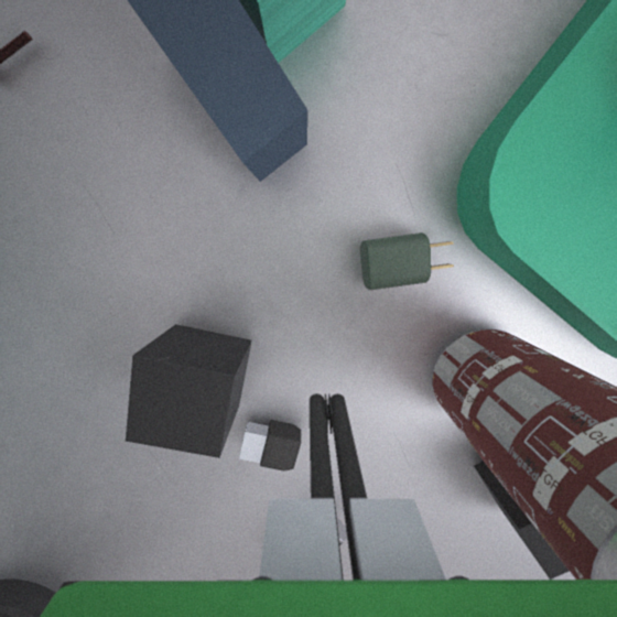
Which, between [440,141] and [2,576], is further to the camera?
[2,576]

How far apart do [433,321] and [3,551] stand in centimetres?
37.2

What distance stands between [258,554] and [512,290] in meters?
0.27

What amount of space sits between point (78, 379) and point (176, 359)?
0.10 m

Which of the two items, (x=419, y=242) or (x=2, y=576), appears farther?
(x=2, y=576)

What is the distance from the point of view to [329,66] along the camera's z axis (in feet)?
0.51

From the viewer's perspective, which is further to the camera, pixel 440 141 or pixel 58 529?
pixel 58 529

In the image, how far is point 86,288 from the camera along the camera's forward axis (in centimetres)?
18.2

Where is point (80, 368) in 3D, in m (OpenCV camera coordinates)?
(-0.150, 0.040, 0.195)

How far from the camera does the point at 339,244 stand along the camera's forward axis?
17.7 cm

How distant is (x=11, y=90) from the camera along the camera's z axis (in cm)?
15.5

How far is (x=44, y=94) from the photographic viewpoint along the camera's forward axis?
0.16 meters

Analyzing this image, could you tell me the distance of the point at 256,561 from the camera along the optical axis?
240 millimetres

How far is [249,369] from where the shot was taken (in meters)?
0.20

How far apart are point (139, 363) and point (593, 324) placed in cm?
23.9

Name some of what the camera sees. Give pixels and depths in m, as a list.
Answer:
- plug [398, 260]: 0.159 m
- block [186, 390]: 0.146 m
- bolt [14, 45]: 0.145 m
- can [540, 440]: 0.112 m

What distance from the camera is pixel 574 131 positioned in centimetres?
16.0

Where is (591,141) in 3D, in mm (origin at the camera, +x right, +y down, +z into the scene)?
(154, -91, 162)
